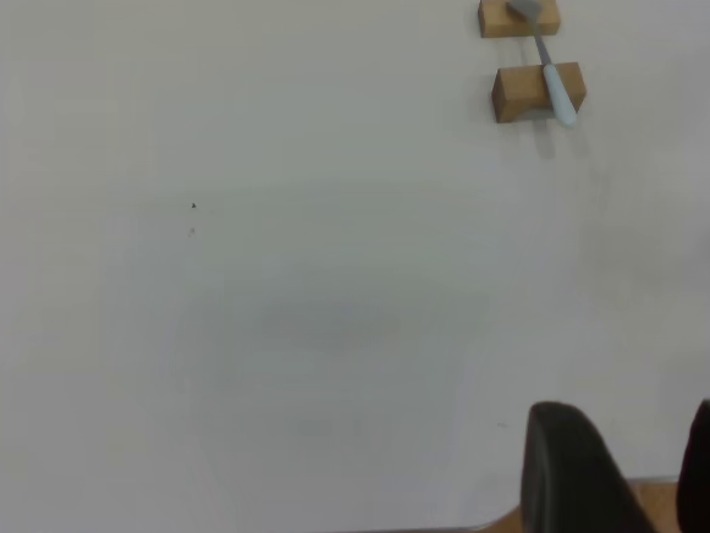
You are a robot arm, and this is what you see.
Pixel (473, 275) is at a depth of 51.9 cm.
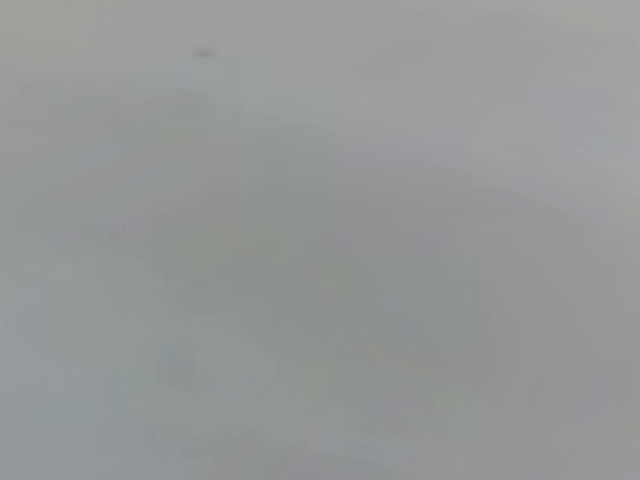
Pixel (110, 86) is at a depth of 54.8 cm.
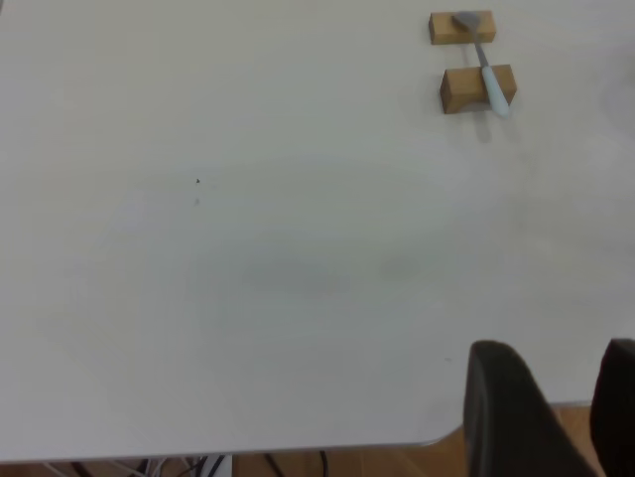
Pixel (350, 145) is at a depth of 55.9 cm.
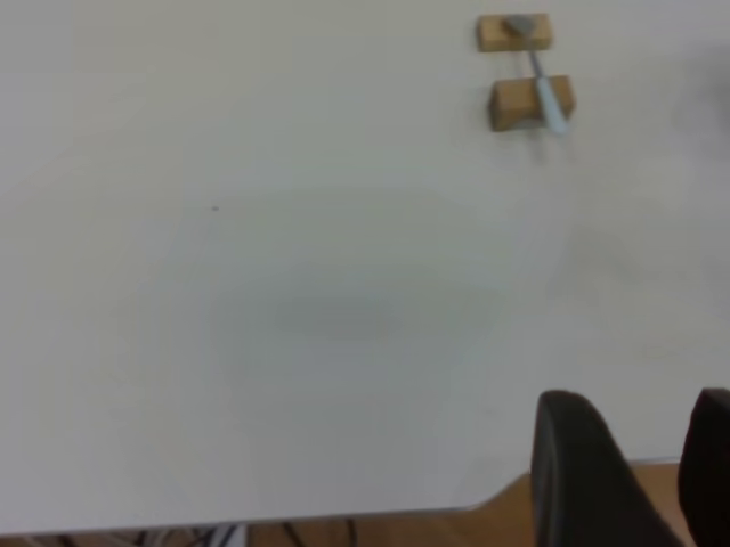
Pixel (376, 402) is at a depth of 47.7 cm.
